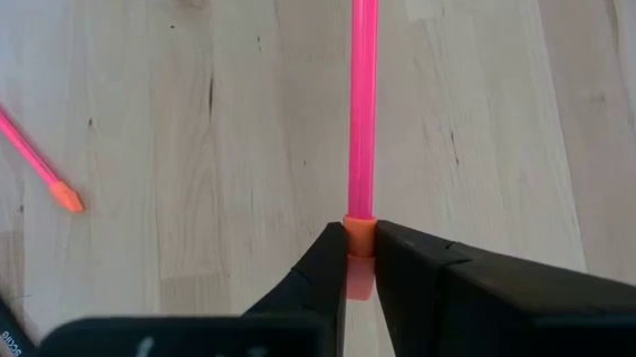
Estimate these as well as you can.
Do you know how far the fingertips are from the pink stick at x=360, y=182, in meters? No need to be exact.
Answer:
0.02
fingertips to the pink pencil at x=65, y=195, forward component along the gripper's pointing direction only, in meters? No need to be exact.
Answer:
0.13
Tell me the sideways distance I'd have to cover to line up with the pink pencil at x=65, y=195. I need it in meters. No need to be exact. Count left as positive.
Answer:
0.19
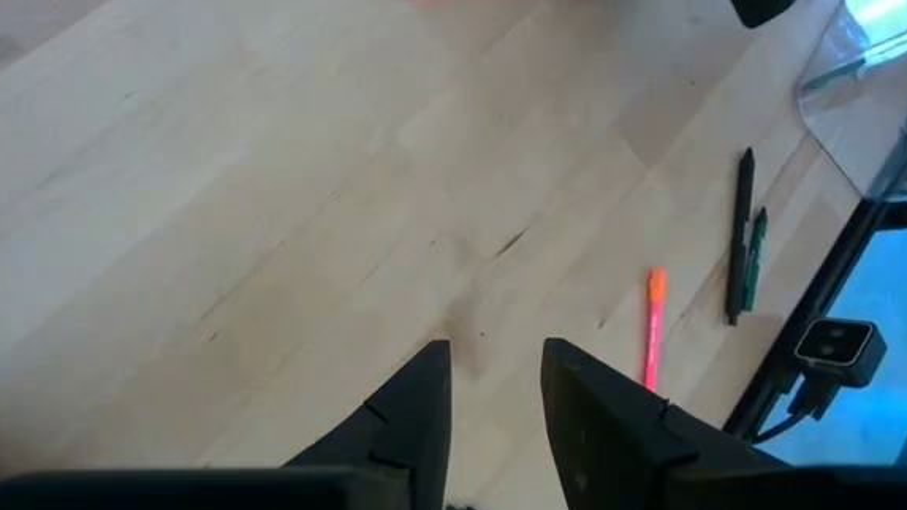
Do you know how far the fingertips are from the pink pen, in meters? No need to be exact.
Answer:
0.30
